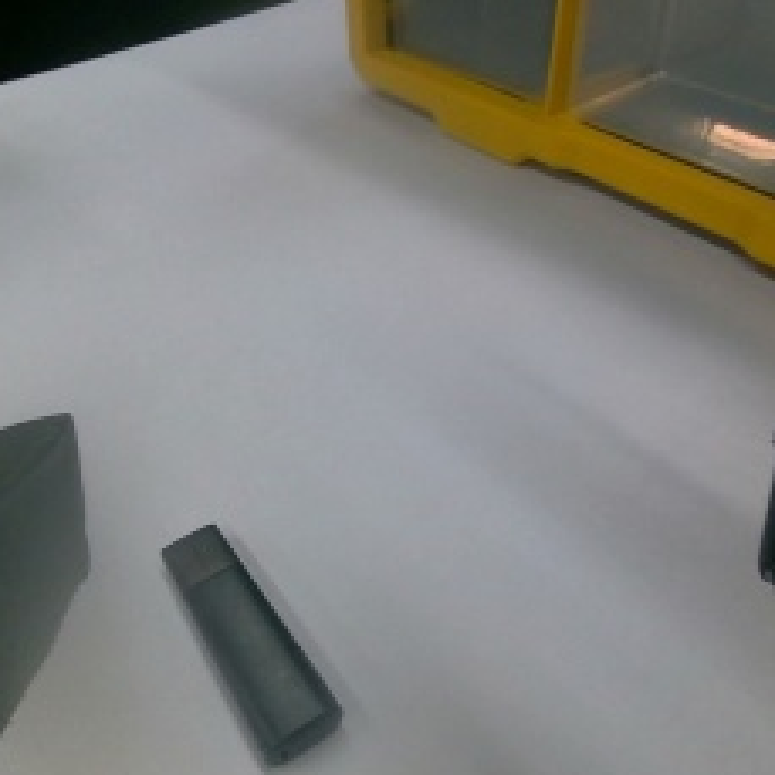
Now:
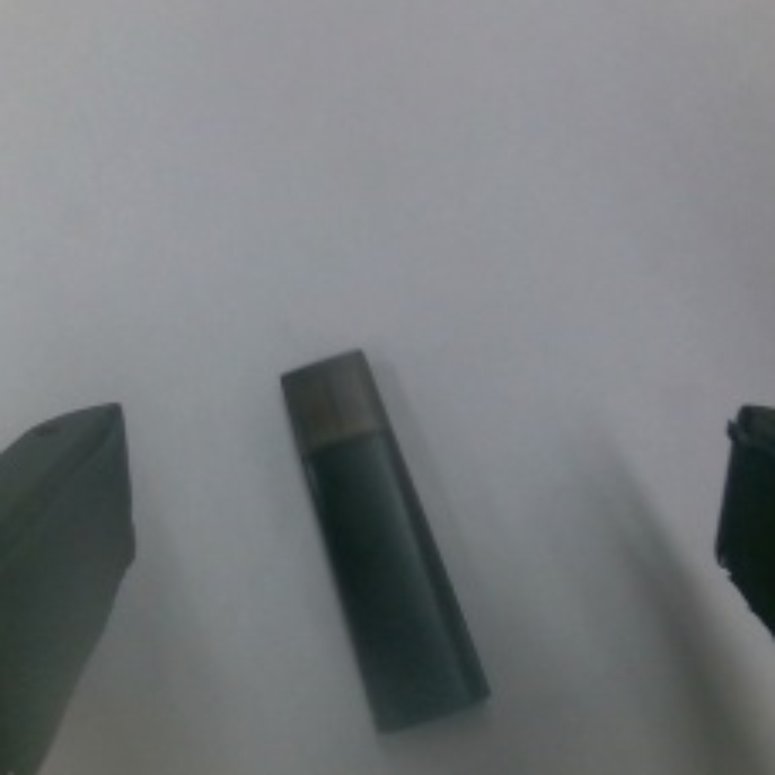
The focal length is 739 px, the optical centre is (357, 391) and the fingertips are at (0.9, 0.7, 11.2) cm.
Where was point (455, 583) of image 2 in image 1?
[309, 656]
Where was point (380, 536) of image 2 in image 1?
[245, 629]
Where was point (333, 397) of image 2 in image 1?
[198, 552]
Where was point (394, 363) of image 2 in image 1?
[242, 536]
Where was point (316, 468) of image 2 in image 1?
[193, 600]
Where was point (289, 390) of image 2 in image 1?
[167, 559]
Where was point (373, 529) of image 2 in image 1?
[240, 626]
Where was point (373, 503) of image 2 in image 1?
[237, 610]
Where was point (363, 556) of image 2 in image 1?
[235, 648]
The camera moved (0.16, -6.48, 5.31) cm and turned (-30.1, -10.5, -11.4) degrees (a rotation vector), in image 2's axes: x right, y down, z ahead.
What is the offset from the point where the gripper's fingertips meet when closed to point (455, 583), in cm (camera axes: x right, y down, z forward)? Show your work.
Same point in image 1: (309, 656)
Lens distortion: small
With the camera's turn undone = (309, 656) rotated by (30.1, 10.5, 11.4) degrees = (435, 257)
Parallax in y = 257 - 583 = -326 px
Pixels from centre = 257 - 391 = -134 px
Depth = (focal length * move down - pixels from centre * move ahead) / parallax = (739 * (-6.48) - (-134) * 5.31) / (-326) = (-4788.72 - (-711.54)) / (-326) = -4077.18 / (-326) = 12.5 cm
Right of the camera = (x - centre x) * depth / focal length = (455 - 357) * 12.5 / 739 = 1.7 cm
Down from the camera = (y - centre y) * depth / focal length = (583 - 391) * 12.5 / 739 = 3.2 cm
From the fingertips = (right, down, depth) - fingertips = (1.7, 3.2, 12.5) - (0.9, 0.7, 11.2) = (0.8, 2.5, 1.3) cm
Between the fingers? no
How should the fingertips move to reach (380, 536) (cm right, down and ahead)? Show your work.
Same point in image 1: (245, 629)
Lens distortion: small
With the camera's turn undone = (245, 629) rotated by (30.1, 10.5, 11.4) degrees = (380, 219)
Parallax in y = 219 - 536 = -317 px
Pixels from centre = 219 - 391 = -172 px
Depth = (focal length * move down - pixels from centre * move ahead) / parallax = (739 * (-6.48) - (-172) * 5.31) / (-317) = (-4788.72 - (-913.32)) / (-317) = -3875.4 / (-317) = 12.2 cm
Right of the camera = (x - centre x) * depth / focal length = (380 - 357) * 12.2 / 739 = 0.4 cm
Down from the camera = (y - centre y) * depth / focal length = (536 - 391) * 12.2 / 739 = 2.4 cm
From the fingertips = (right, down, depth) - fingertips = (0.4, 2.4, 12.2) - (0.9, 0.7, 11.2) = (-0.5, 1.7, 1.0) cm
Between the fingers? no
